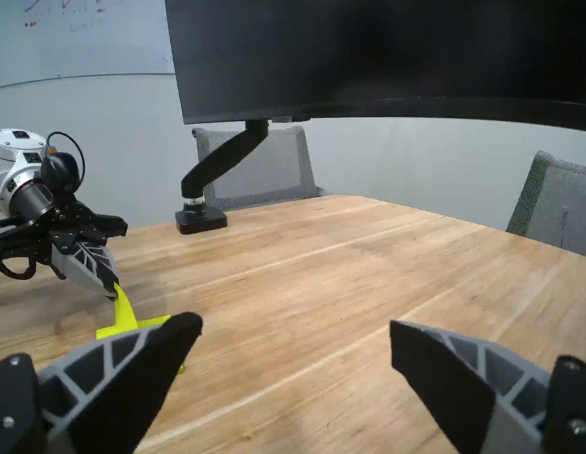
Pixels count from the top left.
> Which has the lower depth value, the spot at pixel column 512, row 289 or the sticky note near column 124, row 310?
the sticky note near column 124, row 310
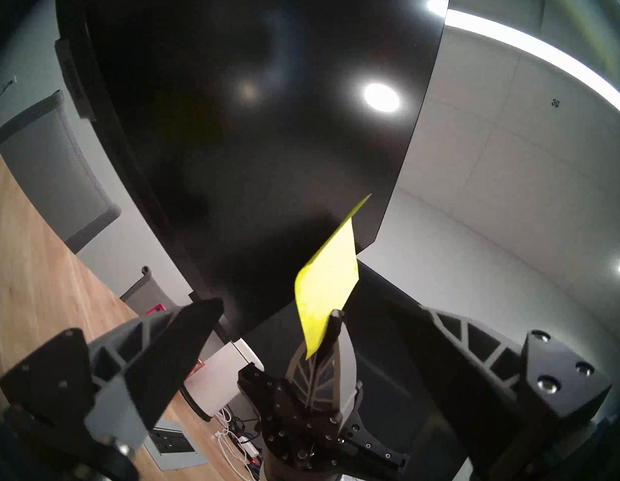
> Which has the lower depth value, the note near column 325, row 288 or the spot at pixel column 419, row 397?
the note near column 325, row 288
